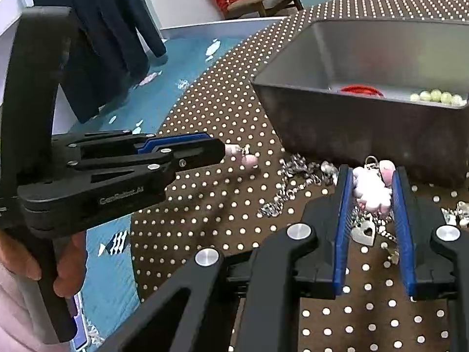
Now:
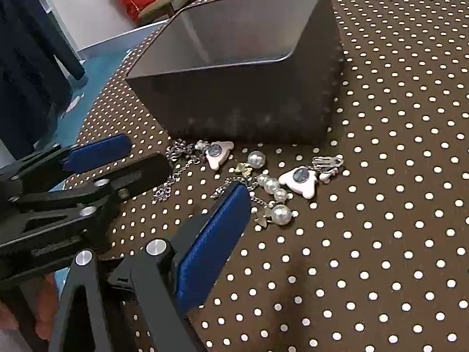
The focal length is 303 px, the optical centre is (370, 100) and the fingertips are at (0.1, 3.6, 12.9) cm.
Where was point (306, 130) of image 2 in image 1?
[450, 174]
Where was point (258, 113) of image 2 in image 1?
[396, 147]
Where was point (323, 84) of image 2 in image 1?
out of view
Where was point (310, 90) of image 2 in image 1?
[465, 136]
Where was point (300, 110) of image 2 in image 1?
[455, 156]
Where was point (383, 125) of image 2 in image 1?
out of view
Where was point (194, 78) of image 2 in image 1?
[337, 102]
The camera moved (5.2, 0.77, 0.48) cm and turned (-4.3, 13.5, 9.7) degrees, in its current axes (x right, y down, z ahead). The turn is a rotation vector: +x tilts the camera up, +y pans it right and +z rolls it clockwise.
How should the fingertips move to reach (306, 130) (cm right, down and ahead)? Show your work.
In image 1: (450, 174)
Lens distortion: too large to triangulate
Estimated depth ≈ 18.4 cm
Right of the camera = (x - centre x) * depth / focal length = (306 - 370) * 18.4 / 303 = -3.9 cm
Down from the camera = (y - centre y) * depth / focal length = (130 - 100) * 18.4 / 303 = 1.8 cm
Offset = (right, down, depth) - fingertips = (-3.9, 1.8, 18.4) - (0.1, 3.6, 12.9) = (-4.0, -1.8, 5.5) cm
Between the fingers? no
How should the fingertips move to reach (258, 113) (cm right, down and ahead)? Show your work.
In image 1: (396, 147)
Lens distortion: too large to triangulate
Estimated depth ≈ 17.6 cm
Right of the camera ≈ -6.8 cm
Down from the camera ≈ 0.8 cm
Offset = (right, down, depth) - fingertips = (-6.8, 0.8, 17.6) - (0.1, 3.6, 12.9) = (-6.9, -2.8, 4.7) cm
Between the fingers? no
